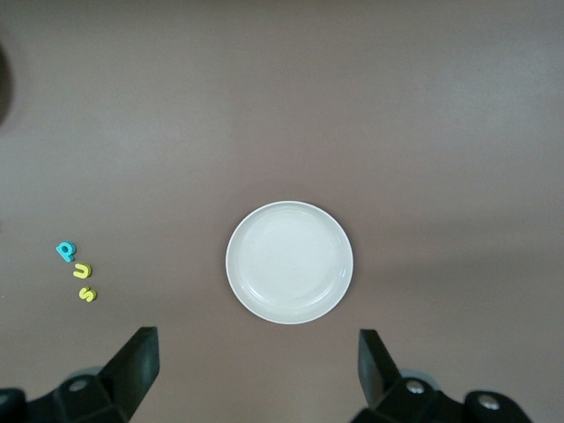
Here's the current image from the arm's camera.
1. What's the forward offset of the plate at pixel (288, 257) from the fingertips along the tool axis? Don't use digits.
Thirty-eight centimetres
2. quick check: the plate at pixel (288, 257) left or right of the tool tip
Right
